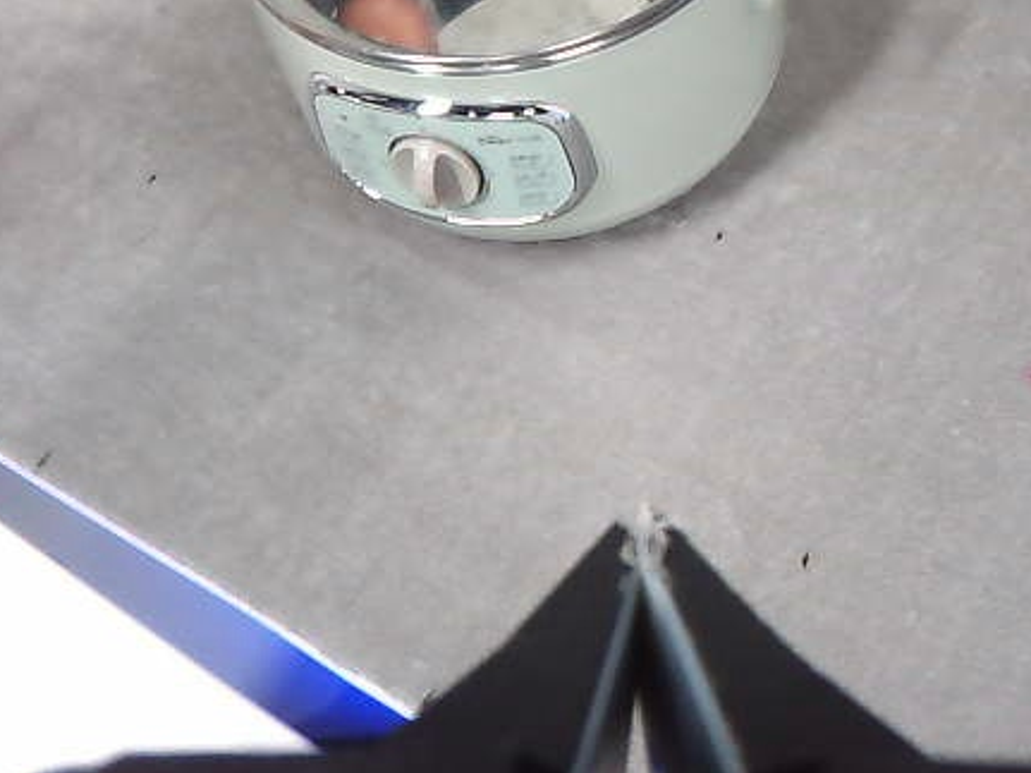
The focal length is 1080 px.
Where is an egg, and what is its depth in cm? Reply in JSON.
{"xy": [386, 17], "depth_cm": 50.5}
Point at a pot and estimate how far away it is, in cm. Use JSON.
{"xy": [611, 68], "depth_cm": 41.5}
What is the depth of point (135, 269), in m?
0.536
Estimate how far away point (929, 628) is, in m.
0.427
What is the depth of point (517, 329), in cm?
50.5
